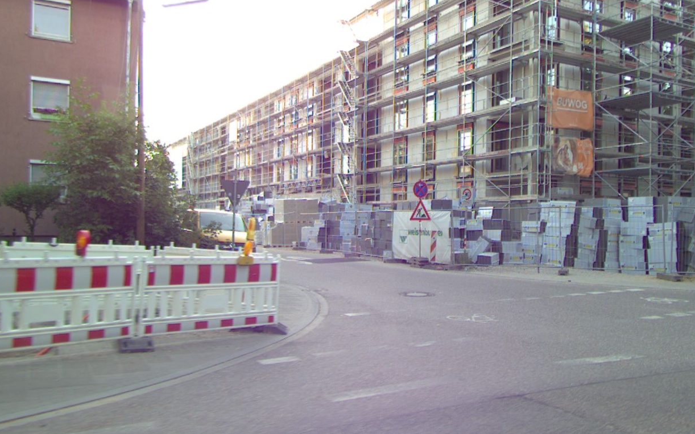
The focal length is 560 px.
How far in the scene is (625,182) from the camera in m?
29.0

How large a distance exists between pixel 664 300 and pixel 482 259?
848cm

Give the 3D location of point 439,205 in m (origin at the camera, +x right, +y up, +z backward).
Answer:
(3.78, 0.47, -23.41)

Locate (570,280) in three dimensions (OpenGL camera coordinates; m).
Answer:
(5.76, -1.58, -14.85)

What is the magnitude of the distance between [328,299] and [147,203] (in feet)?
22.7

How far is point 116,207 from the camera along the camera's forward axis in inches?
595

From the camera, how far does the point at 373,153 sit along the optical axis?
3996cm

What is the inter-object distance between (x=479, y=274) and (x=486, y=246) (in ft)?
16.9

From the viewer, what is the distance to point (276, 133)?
4951cm

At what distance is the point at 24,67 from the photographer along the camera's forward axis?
18685mm

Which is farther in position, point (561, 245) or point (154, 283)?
point (561, 245)

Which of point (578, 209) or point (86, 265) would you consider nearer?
point (86, 265)

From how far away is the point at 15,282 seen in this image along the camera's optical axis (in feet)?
19.5

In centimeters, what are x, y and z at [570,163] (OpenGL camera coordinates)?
(978, 228, -2510)

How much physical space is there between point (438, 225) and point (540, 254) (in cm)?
512

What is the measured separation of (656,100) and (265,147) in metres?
36.7

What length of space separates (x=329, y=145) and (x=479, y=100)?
15262 mm

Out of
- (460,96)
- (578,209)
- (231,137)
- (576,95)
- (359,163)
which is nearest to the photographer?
(578,209)

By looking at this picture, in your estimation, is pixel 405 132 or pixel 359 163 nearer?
pixel 405 132

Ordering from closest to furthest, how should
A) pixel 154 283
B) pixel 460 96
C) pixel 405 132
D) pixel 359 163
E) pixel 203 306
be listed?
1. pixel 154 283
2. pixel 203 306
3. pixel 460 96
4. pixel 405 132
5. pixel 359 163

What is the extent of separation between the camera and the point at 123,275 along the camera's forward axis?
6.78 meters

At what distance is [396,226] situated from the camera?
21562 mm

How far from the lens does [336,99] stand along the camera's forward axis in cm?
4145
